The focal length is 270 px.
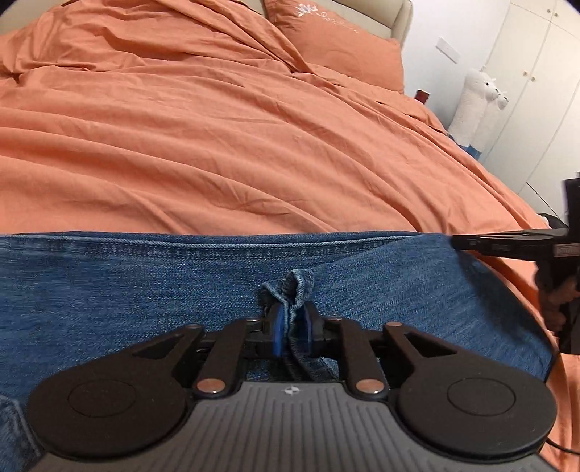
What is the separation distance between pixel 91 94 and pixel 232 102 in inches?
8.29

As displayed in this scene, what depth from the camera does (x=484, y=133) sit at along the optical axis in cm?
134.2

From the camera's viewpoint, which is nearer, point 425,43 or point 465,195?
point 465,195

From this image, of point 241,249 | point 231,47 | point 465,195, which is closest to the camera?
point 241,249

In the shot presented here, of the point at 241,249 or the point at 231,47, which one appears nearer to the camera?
the point at 241,249

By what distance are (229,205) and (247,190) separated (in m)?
0.018

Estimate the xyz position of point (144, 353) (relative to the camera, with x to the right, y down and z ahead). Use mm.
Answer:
(-48, 37, 71)

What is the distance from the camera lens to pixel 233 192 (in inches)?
7.74

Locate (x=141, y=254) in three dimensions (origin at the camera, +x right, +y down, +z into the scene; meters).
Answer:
(-0.076, 0.007, 0.120)

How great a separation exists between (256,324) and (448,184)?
0.410m

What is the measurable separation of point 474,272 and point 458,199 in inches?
7.32

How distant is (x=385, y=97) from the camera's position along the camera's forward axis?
0.776 metres

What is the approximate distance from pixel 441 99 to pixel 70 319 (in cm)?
213.4

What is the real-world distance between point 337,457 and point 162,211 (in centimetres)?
17.0

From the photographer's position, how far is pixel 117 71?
338mm

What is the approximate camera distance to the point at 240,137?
10.37 inches

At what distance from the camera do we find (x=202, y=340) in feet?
0.283

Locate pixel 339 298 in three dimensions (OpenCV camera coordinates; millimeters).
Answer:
(28, 34, 152)

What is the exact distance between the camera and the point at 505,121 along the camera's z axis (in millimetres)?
1365

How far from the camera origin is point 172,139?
8.70 inches

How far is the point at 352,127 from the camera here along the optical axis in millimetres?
412

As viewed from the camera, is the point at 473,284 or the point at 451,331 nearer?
the point at 451,331

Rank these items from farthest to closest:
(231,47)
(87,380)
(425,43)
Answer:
1. (425,43)
2. (231,47)
3. (87,380)
